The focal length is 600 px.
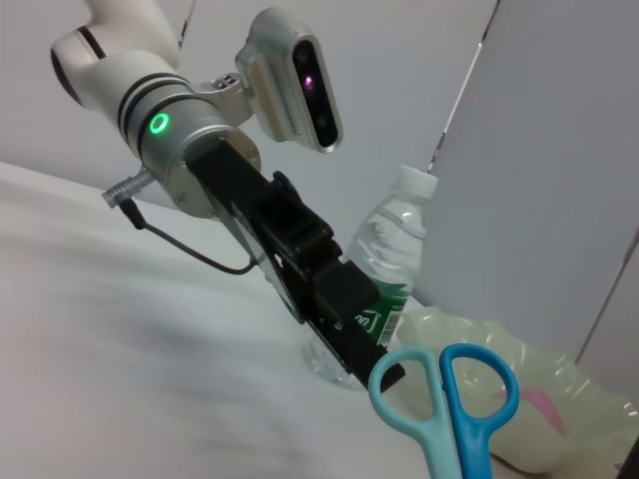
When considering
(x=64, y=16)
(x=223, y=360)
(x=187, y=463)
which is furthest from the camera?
(x=64, y=16)

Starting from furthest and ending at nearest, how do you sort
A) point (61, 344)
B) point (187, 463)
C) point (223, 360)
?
point (223, 360) > point (61, 344) > point (187, 463)

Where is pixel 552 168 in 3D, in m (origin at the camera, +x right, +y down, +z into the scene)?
(0.261, -0.084, 0.702)

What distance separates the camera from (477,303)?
75.7cm

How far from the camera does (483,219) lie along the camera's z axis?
31.15 inches

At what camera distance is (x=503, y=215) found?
75.8cm

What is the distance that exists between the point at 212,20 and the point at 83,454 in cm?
62.5

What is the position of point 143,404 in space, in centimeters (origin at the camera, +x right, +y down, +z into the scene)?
(-10.5, 9.4, 34.9)

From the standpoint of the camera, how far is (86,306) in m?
0.443

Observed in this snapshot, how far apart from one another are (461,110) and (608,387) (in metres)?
0.481

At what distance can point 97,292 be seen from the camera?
1.550 feet

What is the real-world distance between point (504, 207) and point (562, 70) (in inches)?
6.90

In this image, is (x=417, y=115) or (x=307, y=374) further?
(x=417, y=115)

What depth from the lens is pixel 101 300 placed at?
46.2 centimetres

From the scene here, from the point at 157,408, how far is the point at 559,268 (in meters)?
0.464

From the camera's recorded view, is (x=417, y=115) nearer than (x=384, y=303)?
No

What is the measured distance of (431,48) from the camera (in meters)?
0.888

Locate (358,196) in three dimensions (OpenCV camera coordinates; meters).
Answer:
(0.050, -0.069, 0.922)

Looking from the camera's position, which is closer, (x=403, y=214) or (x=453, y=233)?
(x=403, y=214)

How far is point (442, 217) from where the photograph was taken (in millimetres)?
877

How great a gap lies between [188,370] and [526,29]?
66.2 cm

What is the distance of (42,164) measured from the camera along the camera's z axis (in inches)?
30.31

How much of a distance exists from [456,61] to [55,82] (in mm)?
554
